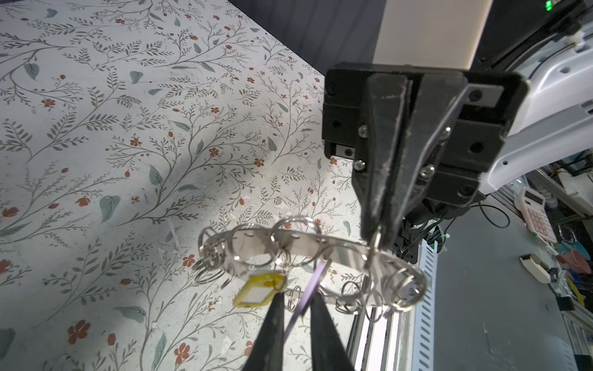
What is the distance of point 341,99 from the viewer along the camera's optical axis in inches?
5.08

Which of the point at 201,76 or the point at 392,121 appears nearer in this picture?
the point at 392,121

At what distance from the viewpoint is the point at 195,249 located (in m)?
0.27

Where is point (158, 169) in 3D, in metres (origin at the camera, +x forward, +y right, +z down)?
(0.297, -0.197, -0.021)

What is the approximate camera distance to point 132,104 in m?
0.33

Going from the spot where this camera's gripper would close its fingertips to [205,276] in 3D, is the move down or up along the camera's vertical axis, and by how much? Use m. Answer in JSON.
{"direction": "down", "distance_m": 0.055}

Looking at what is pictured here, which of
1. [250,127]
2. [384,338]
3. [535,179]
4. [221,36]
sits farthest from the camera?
[535,179]

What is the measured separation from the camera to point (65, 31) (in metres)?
0.34

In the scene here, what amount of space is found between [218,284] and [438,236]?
17.90 inches

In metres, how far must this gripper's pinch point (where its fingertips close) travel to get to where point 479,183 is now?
0.12

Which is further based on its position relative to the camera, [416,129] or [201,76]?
[201,76]

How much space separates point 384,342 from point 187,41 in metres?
0.64

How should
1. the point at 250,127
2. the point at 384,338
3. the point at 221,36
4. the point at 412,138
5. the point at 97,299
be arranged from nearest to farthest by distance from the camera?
1. the point at 412,138
2. the point at 97,299
3. the point at 384,338
4. the point at 250,127
5. the point at 221,36

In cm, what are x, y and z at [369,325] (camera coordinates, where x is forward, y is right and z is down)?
(31.0, 10.8, 19.5)

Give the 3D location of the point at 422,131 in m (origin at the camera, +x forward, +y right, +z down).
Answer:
(0.087, 0.052, -0.021)

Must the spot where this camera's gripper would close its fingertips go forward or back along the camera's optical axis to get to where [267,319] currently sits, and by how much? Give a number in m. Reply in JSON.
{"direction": "back", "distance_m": 0.017}

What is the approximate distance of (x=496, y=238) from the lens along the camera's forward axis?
1.780ft

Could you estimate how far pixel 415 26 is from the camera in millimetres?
108

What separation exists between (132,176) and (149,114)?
11.0cm

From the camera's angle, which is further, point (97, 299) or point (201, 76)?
point (201, 76)

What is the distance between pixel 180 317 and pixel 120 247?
102mm

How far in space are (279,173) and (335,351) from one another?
0.32 meters

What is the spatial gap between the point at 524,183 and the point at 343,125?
3.383 feet

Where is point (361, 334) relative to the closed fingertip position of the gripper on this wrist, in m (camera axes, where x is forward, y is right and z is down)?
(0.205, 0.094, 0.150)

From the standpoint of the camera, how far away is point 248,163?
0.36 metres

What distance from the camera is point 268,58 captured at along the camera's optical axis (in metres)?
0.53

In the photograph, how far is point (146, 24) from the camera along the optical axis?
422mm
